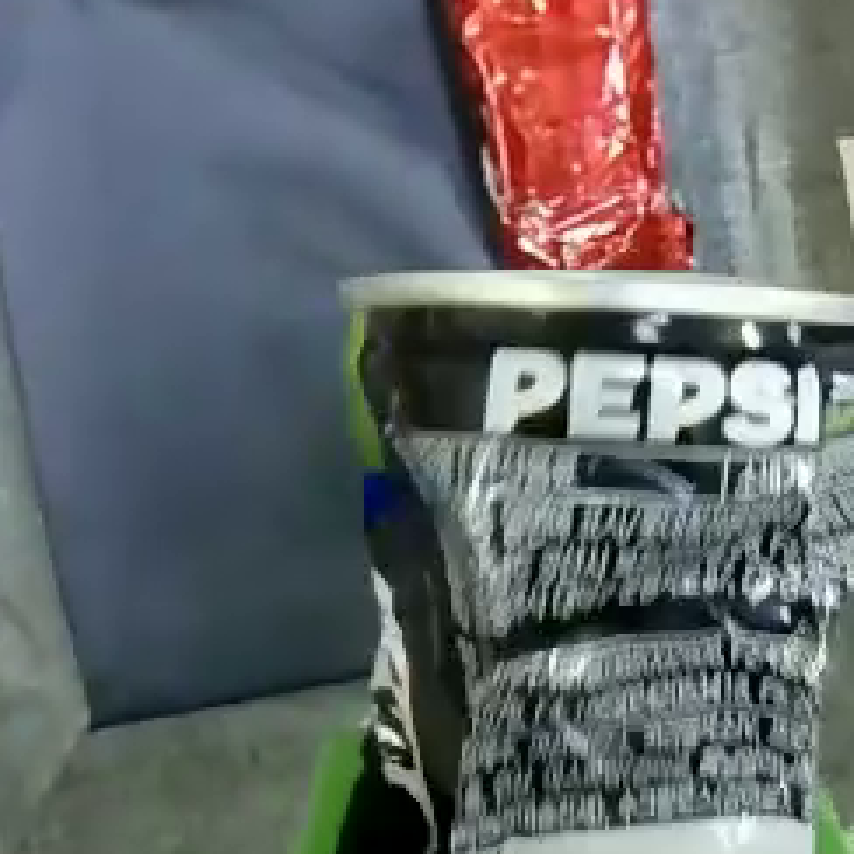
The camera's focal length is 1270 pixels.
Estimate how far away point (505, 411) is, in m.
0.098
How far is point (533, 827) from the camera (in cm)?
10.4
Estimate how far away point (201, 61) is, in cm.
28.7
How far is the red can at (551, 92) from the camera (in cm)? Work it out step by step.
Real span ≈ 3.9 cm
Edge pixels: (478, 102), (651, 79)
Span in the image = sqrt((651 - 478)^2 + (102 - 79)^2) = 175 px
Depth = focal length * real span / span in the image = 1270 * 3.9 / 175 = 28.3 cm
